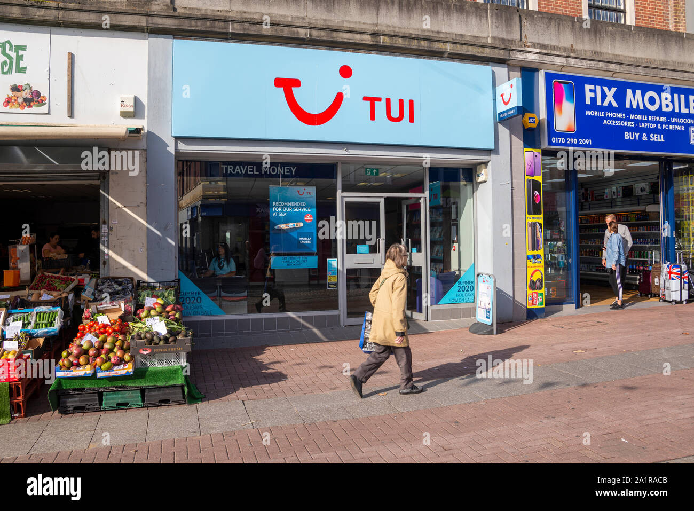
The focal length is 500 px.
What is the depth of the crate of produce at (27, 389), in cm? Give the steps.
Edge pixels: (9, 382), (43, 381)
Actual span: about 36.5 cm
Span in the image = sqrt((43 - 9)^2 + (382 - 381)^2) = 34 px
Distance from the camera = focal length * actual span / span in the image = 500 * 36.5 / 34 = 536.8 cm
